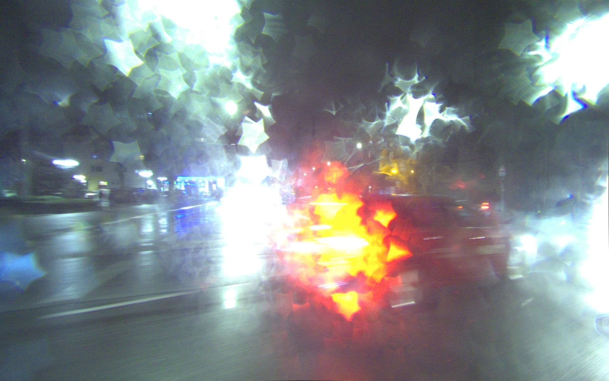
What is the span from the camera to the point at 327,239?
3.61 metres

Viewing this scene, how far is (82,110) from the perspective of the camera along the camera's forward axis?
48.5 meters

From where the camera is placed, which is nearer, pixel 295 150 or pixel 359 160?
pixel 359 160

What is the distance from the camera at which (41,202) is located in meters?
20.6

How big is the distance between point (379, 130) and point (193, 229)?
71.3 ft

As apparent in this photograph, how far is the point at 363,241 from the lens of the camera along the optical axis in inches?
145

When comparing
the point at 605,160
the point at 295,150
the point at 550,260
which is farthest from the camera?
the point at 605,160

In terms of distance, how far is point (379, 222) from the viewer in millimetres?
3873

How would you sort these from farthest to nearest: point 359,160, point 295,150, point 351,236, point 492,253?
point 295,150 > point 359,160 > point 492,253 > point 351,236

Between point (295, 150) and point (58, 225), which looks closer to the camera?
point (58, 225)

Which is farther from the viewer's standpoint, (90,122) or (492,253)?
(90,122)

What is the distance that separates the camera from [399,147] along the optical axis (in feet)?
96.2

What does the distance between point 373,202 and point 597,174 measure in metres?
60.0

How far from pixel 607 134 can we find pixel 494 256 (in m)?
59.7

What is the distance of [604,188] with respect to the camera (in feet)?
154

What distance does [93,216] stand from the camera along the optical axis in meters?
18.1

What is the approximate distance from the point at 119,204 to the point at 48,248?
2210 cm

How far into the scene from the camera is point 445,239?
4385mm

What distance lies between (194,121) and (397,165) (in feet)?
114

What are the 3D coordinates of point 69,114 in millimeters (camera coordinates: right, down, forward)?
(-33978, -10775, 44791)

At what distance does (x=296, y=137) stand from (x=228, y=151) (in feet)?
97.1

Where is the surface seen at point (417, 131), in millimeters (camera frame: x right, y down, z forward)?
(10207, -5423, 28765)

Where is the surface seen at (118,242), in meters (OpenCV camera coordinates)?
(-5.76, 1.46, 9.56)
